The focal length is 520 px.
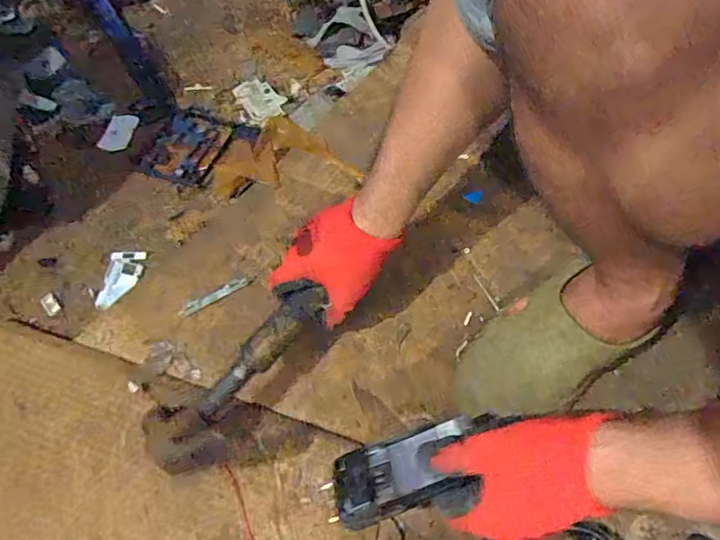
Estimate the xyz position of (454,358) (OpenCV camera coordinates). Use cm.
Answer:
(10.2, 9.4, 55.4)

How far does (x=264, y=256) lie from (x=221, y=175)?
0.13 meters

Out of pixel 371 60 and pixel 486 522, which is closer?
pixel 486 522

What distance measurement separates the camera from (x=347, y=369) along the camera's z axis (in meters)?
0.56

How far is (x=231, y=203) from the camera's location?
0.64 metres

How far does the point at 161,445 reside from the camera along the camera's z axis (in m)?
0.45

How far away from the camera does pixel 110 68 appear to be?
735mm

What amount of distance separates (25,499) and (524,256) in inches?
21.62

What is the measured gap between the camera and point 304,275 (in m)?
0.49

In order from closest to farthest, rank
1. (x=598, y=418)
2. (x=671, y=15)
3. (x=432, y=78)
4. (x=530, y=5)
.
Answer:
(x=671, y=15) < (x=530, y=5) < (x=598, y=418) < (x=432, y=78)

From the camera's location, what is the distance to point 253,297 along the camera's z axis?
1.965 feet

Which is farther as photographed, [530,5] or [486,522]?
[486,522]

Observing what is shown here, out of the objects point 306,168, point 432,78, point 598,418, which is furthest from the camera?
point 306,168

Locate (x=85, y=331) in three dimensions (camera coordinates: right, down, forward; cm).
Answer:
(-29.3, 6.5, 60.1)

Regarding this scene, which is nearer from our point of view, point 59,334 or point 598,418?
point 598,418

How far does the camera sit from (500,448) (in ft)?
1.15

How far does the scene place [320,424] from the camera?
53.7 centimetres

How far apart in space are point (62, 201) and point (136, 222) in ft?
0.38

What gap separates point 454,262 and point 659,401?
0.826ft

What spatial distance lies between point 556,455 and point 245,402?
1.064 ft

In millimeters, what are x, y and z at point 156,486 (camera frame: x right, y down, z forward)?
(-186, 200, 521)

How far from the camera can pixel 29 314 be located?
64.0cm

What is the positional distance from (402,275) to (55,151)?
49.0cm
